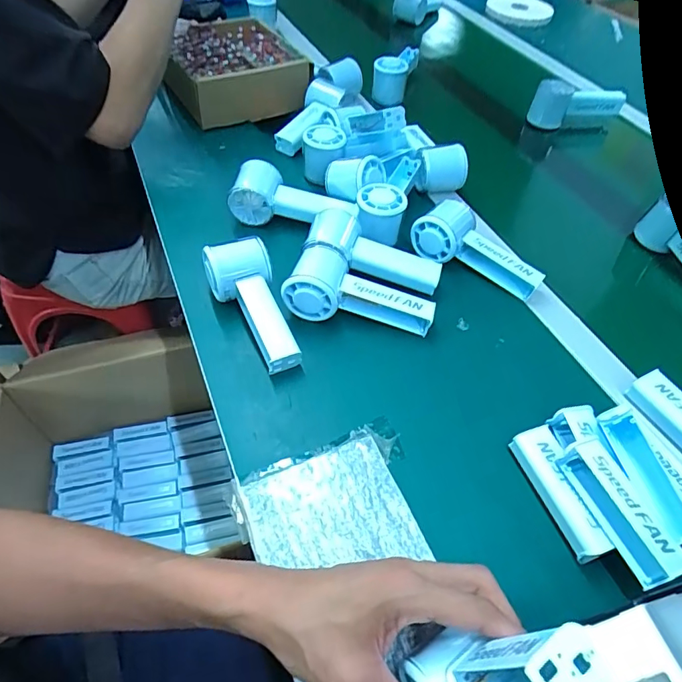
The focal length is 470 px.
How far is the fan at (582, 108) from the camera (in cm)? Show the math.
Edges: (531, 101), (616, 117)
True span ≈ 14.4 cm
Span in the image = √((616 - 531)² + (117 - 101)²) = 86 px
Distance = focal length · true span / span in the image = 470 · 14.4 / 86 = 78.7 cm
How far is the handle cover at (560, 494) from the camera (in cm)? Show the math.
Edges: (523, 431), (600, 556)
True span ≈ 11.5 cm
Span in the image = √((600 - 523)² + (556 - 431)²) = 147 px
Distance = focal length · true span / span in the image = 470 · 11.5 / 147 = 36.8 cm
